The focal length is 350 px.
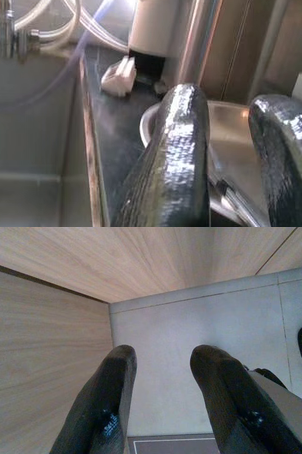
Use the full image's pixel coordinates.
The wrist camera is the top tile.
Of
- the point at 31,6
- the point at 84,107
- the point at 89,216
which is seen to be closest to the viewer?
the point at 89,216

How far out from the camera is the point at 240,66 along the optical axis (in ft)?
1.261

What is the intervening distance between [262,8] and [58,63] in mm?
311

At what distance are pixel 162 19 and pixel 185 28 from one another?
0.075 meters

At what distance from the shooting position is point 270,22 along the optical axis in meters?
0.369

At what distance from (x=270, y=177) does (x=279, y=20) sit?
1.100ft

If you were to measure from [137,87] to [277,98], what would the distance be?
348 millimetres

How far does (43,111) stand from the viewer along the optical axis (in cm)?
55.8

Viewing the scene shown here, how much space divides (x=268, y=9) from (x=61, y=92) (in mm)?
335

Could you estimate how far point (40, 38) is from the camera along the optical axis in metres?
0.426

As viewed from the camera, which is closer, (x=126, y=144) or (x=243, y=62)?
(x=126, y=144)

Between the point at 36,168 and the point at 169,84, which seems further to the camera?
the point at 36,168

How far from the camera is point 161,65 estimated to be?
19.51 inches

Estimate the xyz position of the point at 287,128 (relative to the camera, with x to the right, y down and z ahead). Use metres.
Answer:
(0.030, 0.003, 0.073)

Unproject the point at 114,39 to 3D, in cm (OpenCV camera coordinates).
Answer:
(-5.5, -11.3, 52.6)

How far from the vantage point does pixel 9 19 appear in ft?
1.306

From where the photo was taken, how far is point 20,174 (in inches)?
23.63

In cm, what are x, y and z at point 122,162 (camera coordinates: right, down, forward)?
(-2.0, 3.6, 25.8)

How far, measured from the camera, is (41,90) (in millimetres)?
542

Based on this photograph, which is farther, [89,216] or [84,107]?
[84,107]

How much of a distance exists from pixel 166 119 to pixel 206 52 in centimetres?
31.3

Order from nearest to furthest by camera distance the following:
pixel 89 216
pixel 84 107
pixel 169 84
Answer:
pixel 89 216
pixel 84 107
pixel 169 84

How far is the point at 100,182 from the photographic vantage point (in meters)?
0.235
